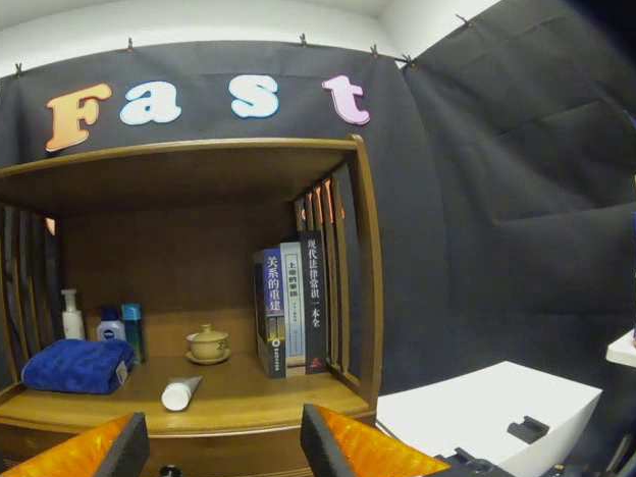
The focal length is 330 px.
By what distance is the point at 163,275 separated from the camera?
66.7 cm

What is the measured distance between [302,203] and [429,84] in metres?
1.190

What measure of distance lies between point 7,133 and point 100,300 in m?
1.079

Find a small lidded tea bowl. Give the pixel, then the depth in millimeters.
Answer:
[208,342], 587 millimeters

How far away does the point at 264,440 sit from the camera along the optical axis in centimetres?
33.0

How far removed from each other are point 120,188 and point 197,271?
0.291 m

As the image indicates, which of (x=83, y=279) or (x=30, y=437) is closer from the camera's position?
(x=30, y=437)

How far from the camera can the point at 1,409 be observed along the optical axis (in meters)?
0.249

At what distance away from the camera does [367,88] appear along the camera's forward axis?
1298 mm

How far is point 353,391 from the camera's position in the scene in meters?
0.438

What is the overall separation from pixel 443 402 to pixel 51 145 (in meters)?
1.532

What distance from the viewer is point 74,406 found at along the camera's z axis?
1.074ft

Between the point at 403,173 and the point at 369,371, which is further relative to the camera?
the point at 403,173

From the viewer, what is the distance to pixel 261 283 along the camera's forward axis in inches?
22.19

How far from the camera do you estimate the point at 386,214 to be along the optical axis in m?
1.209

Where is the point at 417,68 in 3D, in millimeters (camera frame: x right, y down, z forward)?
(568, -975, 1426)

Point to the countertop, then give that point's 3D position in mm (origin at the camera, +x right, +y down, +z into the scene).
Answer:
(255, 394), at (-83, 267, 442)

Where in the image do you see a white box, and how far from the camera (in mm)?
[489,416], 544 mm

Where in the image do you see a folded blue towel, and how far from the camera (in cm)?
(77,366), 38.8 cm

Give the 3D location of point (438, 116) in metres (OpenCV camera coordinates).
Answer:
(0.583, -0.634, 1.362)

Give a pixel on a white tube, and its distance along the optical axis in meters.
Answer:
(180,393), 0.380 meters

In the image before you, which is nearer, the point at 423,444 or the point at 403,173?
the point at 423,444

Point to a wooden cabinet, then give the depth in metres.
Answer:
(174, 309), 0.662 metres
